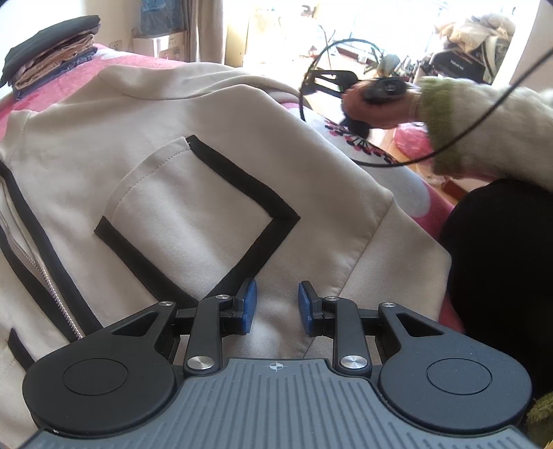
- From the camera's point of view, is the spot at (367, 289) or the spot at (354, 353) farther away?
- the spot at (367, 289)
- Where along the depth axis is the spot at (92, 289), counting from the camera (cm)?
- 13.5 cm
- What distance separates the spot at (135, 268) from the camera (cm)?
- 14.3 cm
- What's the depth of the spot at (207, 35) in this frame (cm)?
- 118.2 cm
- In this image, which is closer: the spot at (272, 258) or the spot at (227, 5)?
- the spot at (272, 258)
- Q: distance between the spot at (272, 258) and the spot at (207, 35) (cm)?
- 158.7 cm
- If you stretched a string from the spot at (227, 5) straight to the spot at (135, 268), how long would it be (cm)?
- 162.5 cm
